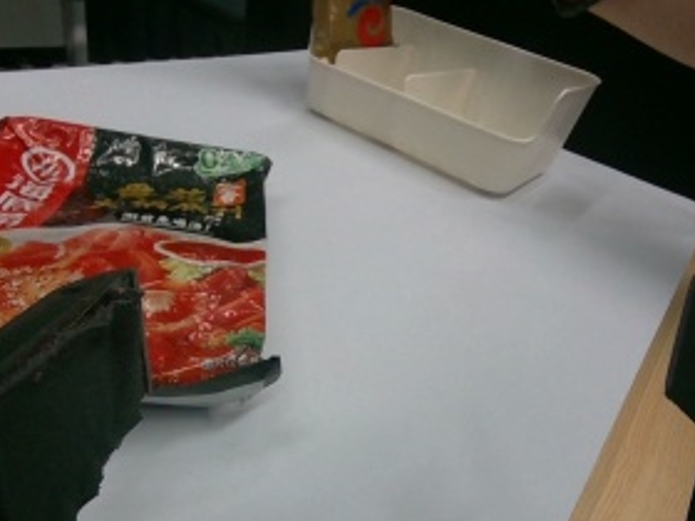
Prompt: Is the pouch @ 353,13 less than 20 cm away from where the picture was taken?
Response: nope

